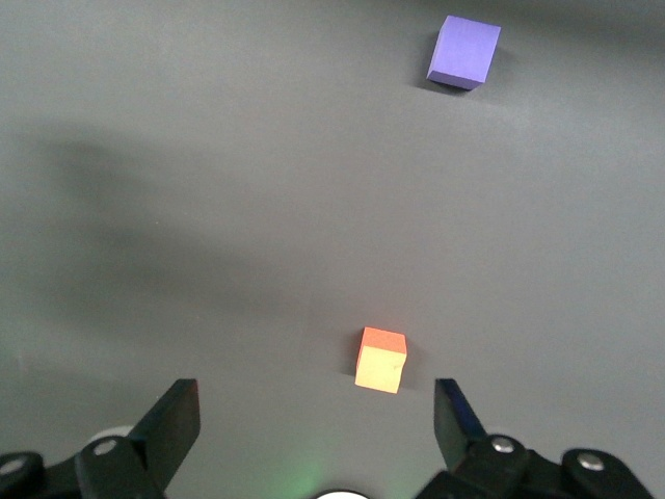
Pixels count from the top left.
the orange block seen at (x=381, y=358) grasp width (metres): 0.06
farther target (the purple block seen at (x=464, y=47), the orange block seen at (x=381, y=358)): orange block
